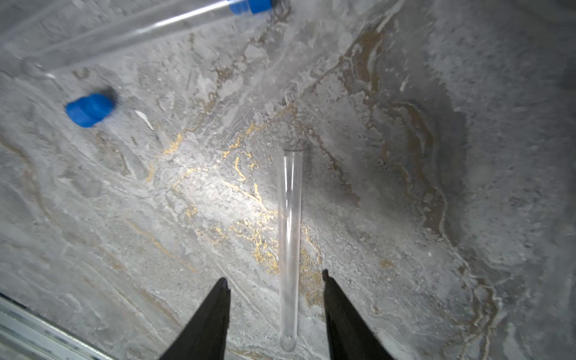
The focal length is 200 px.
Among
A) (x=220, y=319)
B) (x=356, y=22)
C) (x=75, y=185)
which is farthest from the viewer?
(x=75, y=185)

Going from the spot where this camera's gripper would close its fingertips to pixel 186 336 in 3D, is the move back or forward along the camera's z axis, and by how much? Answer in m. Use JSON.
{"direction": "back", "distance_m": 0.032}

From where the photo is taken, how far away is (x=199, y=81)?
0.124 m

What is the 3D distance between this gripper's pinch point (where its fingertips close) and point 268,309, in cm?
8.6

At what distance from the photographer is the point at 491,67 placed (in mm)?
103

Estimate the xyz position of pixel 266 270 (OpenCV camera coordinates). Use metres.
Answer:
(-0.010, 0.067, 0.154)

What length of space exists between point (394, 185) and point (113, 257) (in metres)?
0.224

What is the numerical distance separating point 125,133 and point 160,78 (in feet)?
0.148

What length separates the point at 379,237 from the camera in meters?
0.135

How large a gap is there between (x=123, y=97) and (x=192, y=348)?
143 mm

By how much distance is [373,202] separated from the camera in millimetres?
129

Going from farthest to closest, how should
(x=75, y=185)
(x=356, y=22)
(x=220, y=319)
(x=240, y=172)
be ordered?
(x=75, y=185)
(x=240, y=172)
(x=356, y=22)
(x=220, y=319)

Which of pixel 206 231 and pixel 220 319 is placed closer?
pixel 220 319

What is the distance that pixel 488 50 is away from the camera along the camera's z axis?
0.101 meters

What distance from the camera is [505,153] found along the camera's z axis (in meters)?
0.112

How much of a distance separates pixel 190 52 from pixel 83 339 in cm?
28.3

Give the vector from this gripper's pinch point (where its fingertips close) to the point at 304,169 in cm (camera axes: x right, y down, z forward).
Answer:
(1.5, -5.5, 3.4)

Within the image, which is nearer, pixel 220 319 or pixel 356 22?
pixel 220 319

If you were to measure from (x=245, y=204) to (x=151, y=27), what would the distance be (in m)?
0.115

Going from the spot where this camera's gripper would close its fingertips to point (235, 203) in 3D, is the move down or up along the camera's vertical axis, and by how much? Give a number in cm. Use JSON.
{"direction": "up", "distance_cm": 3.3}

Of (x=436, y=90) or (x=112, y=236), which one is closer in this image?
(x=436, y=90)

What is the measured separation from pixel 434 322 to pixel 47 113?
1.021 feet

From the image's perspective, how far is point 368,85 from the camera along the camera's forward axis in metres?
0.112

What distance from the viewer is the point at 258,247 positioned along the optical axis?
0.491 ft

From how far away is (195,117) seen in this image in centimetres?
13.0

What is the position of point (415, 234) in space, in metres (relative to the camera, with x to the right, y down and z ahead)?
(0.088, 0.035, 0.131)

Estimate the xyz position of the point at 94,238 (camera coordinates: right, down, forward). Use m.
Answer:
(-0.153, 0.048, 0.168)
